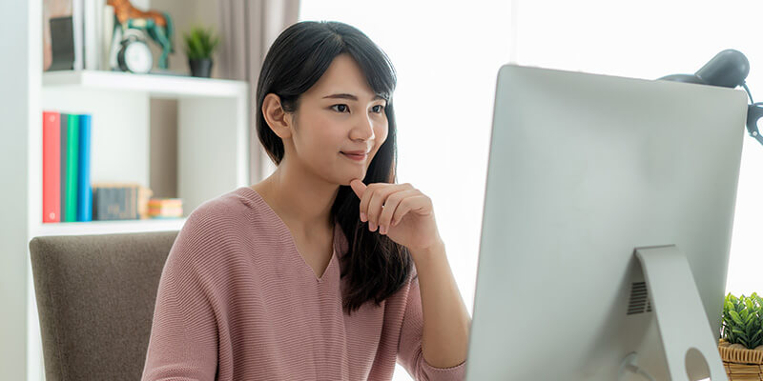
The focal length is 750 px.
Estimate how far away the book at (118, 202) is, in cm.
258.8
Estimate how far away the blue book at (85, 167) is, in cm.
244.9
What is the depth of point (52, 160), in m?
2.357
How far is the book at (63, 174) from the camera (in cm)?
239.6
